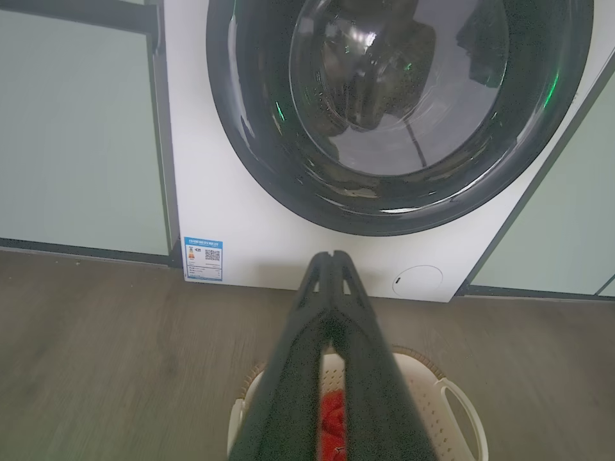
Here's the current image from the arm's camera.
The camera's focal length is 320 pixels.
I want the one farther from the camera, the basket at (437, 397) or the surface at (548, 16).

The basket at (437, 397).

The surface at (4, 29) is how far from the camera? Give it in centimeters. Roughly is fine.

Roughly 39 cm.

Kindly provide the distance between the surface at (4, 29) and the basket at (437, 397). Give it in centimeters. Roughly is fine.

Roughly 74 cm.

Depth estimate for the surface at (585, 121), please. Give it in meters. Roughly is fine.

Roughly 0.47 m.

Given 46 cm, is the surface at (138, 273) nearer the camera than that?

No.

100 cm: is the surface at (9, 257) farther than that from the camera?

No.

